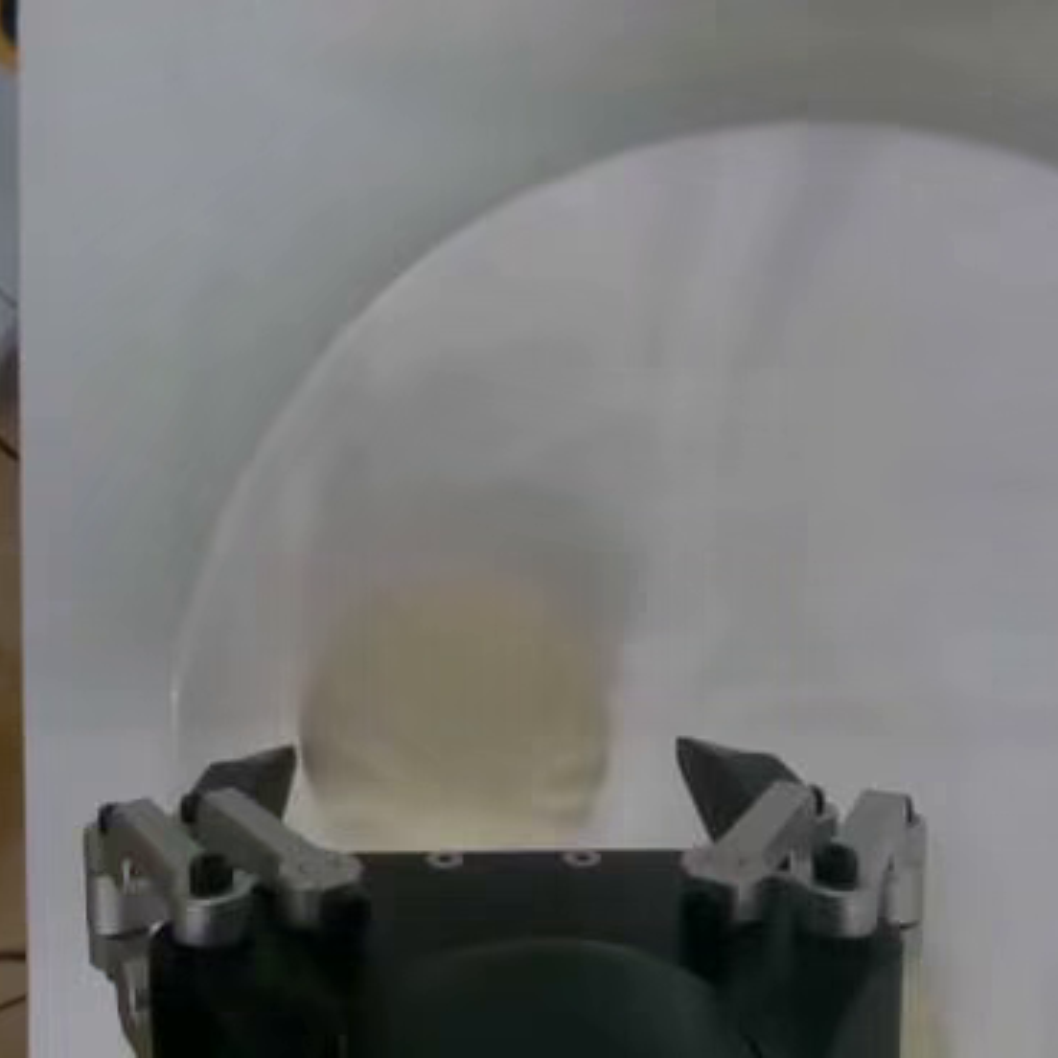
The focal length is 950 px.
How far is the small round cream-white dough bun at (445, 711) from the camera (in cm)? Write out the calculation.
True span: about 8.0 cm
Edges: (300, 711), (608, 711)
Apparent span = 608 - 300 = 308 px
Depth = focal length * true span / apparent span = 950 * 8.0 / 308 = 24.7 cm
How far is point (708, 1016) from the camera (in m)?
0.123
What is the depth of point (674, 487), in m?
0.243
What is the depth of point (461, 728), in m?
0.246
